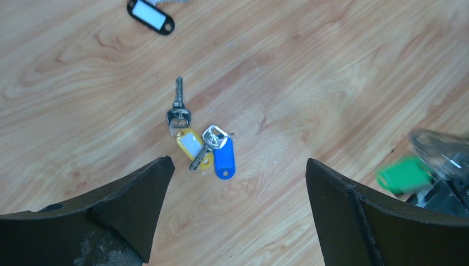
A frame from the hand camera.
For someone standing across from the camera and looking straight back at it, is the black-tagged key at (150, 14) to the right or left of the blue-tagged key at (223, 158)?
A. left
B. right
B.
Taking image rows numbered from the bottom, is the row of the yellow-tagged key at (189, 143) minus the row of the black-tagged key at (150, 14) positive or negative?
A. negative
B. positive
A.
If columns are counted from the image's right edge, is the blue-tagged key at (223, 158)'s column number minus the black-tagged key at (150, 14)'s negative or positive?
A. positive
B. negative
B.
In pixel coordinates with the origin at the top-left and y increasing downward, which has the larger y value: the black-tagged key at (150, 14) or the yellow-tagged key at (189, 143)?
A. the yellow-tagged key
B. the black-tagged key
A.
